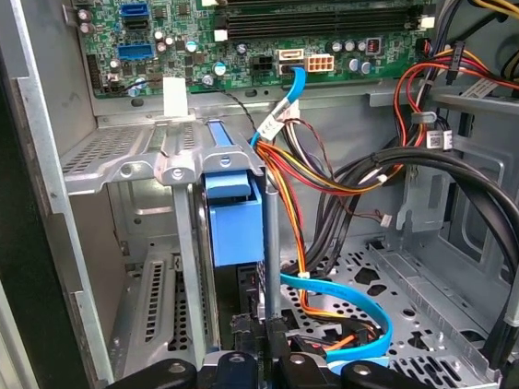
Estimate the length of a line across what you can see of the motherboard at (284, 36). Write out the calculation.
Physical size ≈ 25.1 cm
Edges: (80, 36), (425, 36)
Size in pixels = 425 − 80 = 345 px
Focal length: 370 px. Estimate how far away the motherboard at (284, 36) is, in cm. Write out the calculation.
Depth = focal length × physical size / size in pixels = 370 × 25.1 / 345 = 26.9 cm
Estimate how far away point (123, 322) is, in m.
0.257
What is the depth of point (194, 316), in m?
0.167
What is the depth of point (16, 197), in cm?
11.8
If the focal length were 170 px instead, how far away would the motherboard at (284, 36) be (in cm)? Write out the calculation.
Depth = focal length × physical size / size in pixels = 170 × 25.1 / 345 = 12.4 cm
